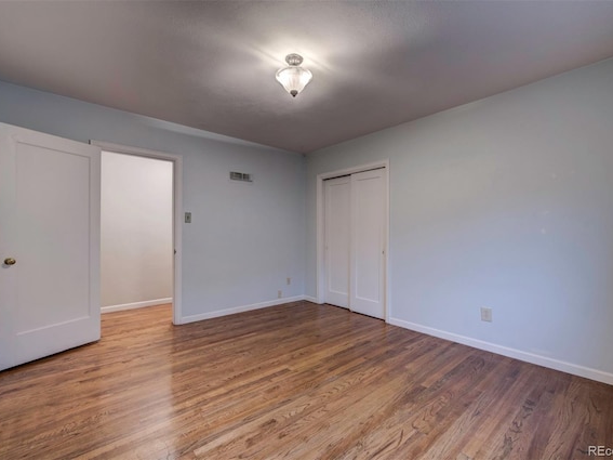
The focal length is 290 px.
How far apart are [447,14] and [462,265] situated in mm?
2265

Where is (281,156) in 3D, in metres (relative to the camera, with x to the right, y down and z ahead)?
(-0.40, -1.21, 4.78)

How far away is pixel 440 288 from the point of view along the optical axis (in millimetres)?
3216

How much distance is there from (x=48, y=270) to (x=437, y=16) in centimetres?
375

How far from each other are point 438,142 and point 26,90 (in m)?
4.15

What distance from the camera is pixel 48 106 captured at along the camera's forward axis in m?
2.90

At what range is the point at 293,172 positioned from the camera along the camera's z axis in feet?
16.2

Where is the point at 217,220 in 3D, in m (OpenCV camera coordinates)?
(-1.24, -0.14, 4.11)

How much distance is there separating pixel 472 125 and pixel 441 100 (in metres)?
0.43

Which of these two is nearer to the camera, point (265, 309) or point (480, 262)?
point (480, 262)

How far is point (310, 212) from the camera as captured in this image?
4.98 m

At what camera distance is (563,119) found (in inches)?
95.3

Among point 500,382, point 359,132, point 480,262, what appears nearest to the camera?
point 500,382

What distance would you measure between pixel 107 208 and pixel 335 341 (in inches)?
153

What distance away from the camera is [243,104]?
9.95 ft

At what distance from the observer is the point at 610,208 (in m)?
2.20

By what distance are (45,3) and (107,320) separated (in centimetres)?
353

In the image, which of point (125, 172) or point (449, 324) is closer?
point (449, 324)

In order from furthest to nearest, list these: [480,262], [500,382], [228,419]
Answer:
[480,262] → [500,382] → [228,419]

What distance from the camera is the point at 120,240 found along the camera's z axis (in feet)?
14.9

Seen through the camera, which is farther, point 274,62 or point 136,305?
point 136,305

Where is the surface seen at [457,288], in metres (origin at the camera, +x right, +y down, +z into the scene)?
(1.62, 0.62, 3.07)

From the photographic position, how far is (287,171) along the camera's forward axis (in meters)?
4.86
